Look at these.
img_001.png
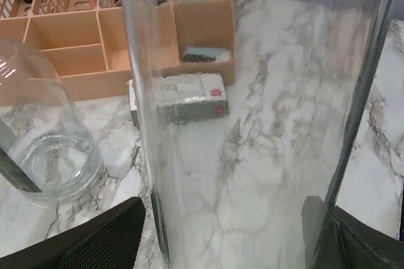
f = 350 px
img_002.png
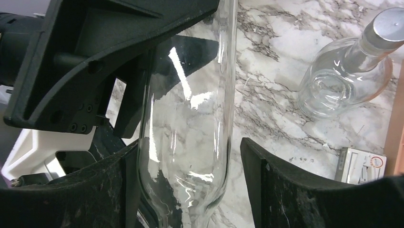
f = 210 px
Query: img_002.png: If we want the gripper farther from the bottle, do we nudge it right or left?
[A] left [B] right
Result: [A] left
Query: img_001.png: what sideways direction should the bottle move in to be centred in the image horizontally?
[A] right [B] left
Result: [A] right
